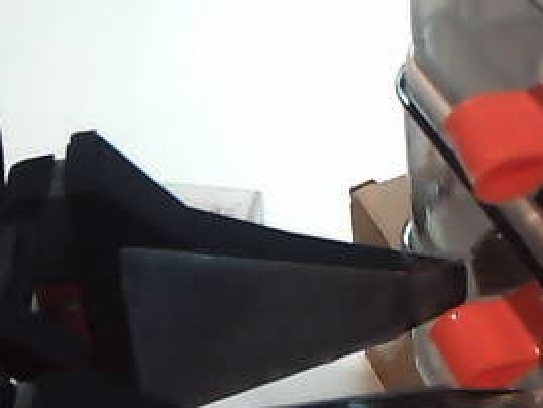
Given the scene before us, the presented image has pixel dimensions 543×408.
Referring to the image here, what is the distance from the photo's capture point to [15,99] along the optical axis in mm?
543

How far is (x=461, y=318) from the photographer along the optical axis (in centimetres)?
17.3

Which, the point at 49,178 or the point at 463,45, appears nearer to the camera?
the point at 463,45

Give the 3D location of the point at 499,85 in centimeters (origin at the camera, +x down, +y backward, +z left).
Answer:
(-2.0, -15.3, -3.9)

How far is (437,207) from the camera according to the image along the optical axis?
200 millimetres

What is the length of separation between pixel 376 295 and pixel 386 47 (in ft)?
1.20

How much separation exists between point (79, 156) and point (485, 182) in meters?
0.09

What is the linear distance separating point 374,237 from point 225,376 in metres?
0.12

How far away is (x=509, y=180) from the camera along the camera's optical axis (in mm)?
133

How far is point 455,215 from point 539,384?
38 millimetres

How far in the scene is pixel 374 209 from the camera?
313mm

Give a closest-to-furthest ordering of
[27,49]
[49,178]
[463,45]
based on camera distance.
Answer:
[463,45] → [49,178] → [27,49]

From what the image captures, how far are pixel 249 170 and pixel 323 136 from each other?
0.146 feet

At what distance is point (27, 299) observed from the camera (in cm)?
18.2

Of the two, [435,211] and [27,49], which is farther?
[27,49]

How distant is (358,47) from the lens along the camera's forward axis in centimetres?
54.0

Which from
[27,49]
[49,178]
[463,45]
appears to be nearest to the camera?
[463,45]

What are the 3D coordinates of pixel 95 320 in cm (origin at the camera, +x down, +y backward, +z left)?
(2.3, -19.0, 3.4)

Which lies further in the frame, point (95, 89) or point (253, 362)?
point (95, 89)

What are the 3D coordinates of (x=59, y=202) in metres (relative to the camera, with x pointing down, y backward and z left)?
(0.000, -0.180, 0.039)

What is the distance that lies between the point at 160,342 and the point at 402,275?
5.1 cm

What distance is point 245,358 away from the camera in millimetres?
198

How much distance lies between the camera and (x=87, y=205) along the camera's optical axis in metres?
0.18
